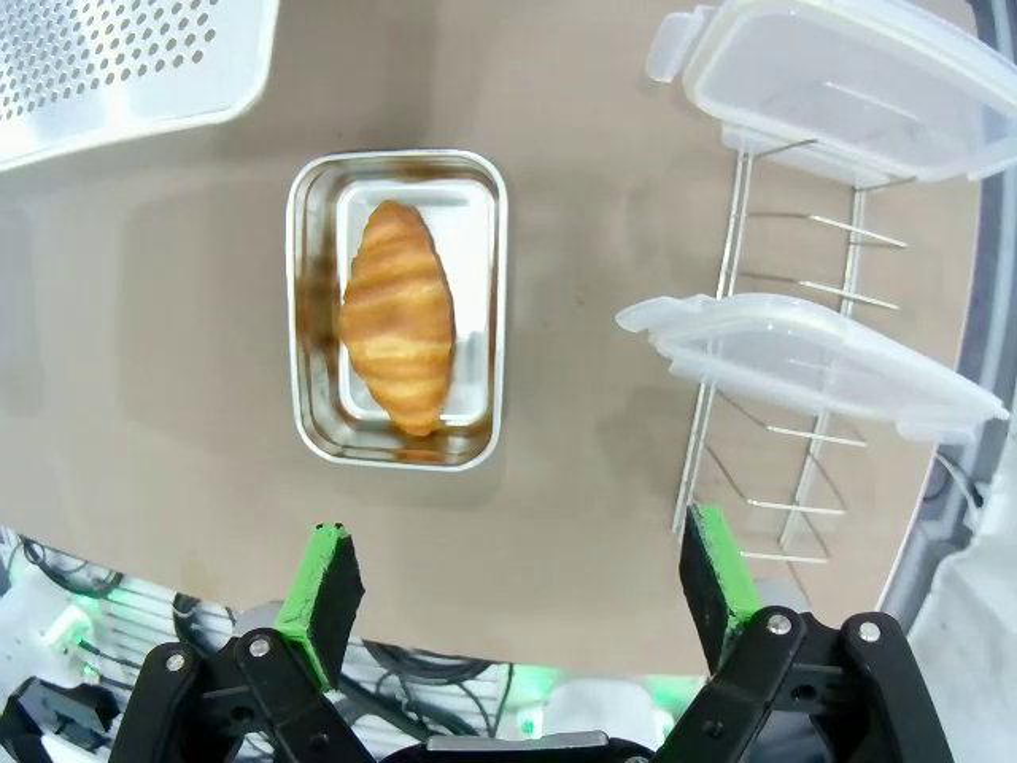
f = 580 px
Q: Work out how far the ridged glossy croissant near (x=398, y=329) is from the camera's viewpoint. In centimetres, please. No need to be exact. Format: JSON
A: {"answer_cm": 33}
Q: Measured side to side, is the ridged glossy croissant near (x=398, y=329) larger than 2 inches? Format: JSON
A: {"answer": true}
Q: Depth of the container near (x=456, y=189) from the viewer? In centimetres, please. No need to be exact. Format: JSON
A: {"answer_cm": 35}
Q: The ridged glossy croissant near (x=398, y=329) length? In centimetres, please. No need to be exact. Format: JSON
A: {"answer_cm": 14}
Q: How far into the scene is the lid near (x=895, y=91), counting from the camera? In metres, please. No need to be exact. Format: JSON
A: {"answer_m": 0.21}
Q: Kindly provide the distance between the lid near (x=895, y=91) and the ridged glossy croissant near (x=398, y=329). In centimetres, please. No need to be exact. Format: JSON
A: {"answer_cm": 30}
